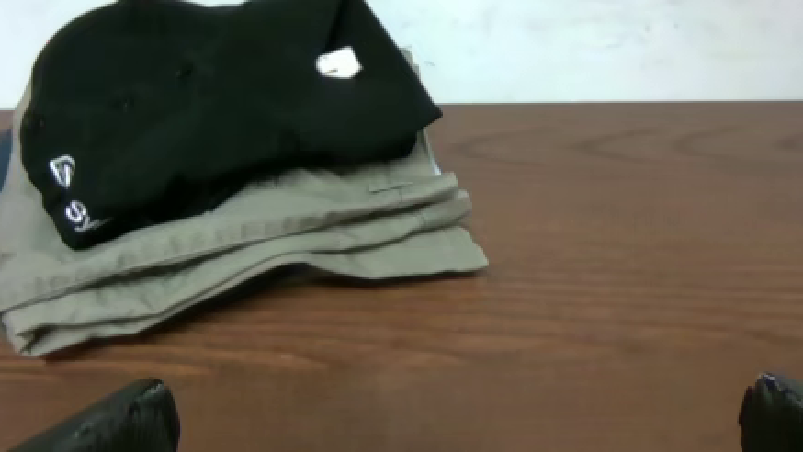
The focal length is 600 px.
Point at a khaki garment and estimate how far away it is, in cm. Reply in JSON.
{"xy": [361, 221], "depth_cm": 35.7}
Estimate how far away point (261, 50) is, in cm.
37.6
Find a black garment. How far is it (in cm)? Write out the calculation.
Location: (186, 103)
Edges: (23, 144), (390, 39)
Size in the image = √((390 - 23)² + (144 - 39)²) = 382 px
Real size ≈ 22.7 cm
Distance = focal length × real size / size in the image = 600 × 22.7 / 382 = 35.7 cm
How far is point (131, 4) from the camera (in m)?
0.378
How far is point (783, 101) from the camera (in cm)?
64.0
